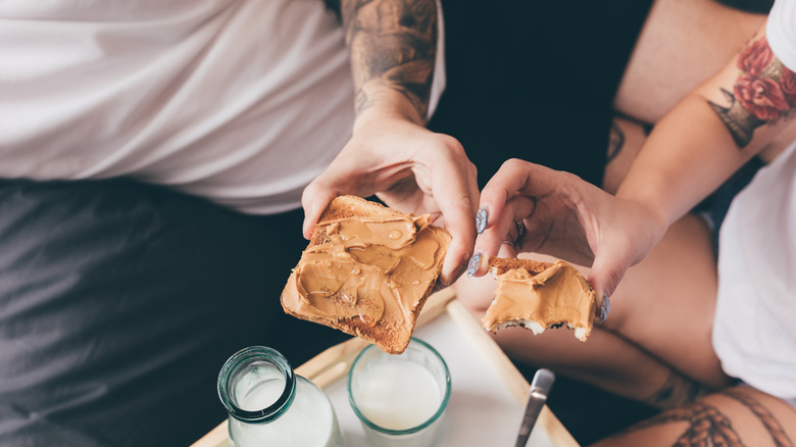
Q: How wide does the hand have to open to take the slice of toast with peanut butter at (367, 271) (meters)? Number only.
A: 0.11
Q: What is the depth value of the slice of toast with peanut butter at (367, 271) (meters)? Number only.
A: 0.37
